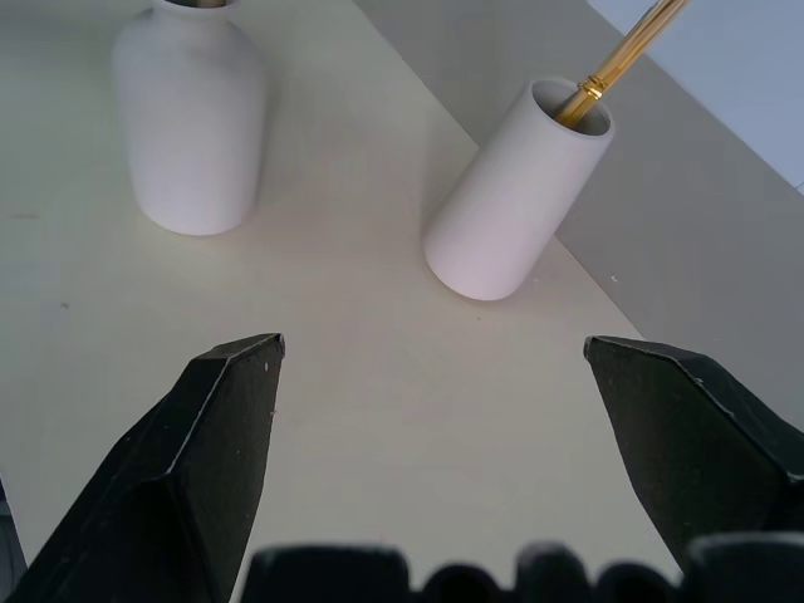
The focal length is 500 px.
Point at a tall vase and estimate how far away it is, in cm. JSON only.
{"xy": [191, 76], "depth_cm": 23.0}
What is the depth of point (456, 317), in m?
0.345
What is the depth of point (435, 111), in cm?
47.2
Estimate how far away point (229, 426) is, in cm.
7.4
